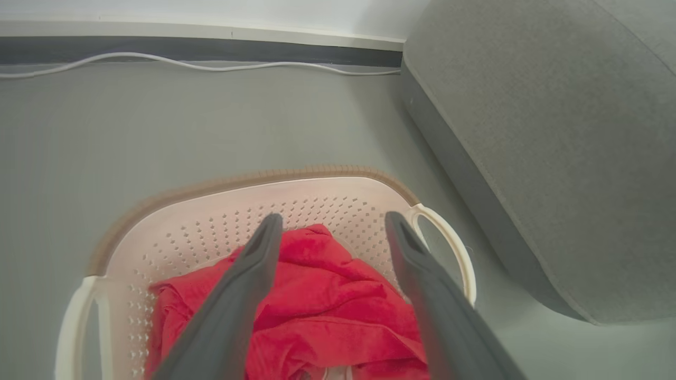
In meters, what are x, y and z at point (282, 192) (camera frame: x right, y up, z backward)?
(-0.059, 0.008, -0.263)

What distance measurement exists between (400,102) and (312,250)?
47.0 cm

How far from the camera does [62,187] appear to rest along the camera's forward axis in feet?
1.028

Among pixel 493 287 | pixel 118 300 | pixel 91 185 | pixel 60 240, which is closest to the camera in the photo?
pixel 118 300

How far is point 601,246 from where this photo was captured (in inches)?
11.42

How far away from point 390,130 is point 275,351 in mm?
475

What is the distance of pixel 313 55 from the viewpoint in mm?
576

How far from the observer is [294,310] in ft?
0.855

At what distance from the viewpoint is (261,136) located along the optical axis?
44.8cm

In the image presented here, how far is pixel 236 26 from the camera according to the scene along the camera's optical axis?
462 millimetres

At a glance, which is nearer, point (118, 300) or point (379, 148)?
point (118, 300)

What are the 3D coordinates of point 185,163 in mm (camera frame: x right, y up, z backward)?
(-231, 55, -381)

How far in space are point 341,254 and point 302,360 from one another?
0.397 ft

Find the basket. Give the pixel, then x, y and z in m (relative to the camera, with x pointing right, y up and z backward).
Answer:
(222, 232), at (-0.128, -0.035, -0.280)

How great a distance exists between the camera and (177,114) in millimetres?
415

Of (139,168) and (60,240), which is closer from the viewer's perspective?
(60,240)

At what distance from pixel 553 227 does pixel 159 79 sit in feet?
2.139

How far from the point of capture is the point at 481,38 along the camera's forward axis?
36.7 centimetres
